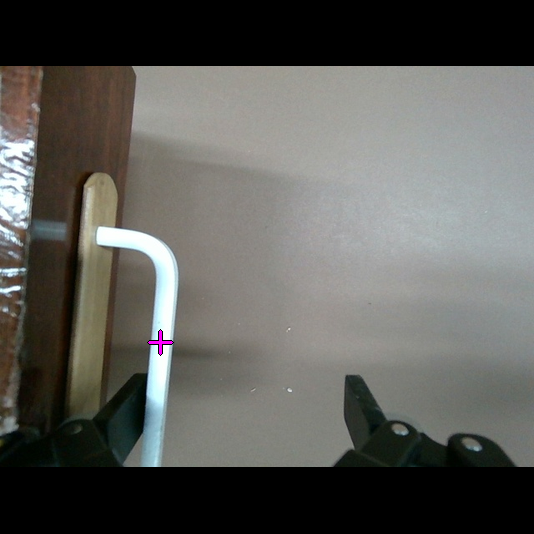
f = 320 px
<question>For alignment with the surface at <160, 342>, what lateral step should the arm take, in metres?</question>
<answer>0.032 m left</answer>
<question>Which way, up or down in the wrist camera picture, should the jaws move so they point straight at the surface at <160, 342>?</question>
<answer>up</answer>
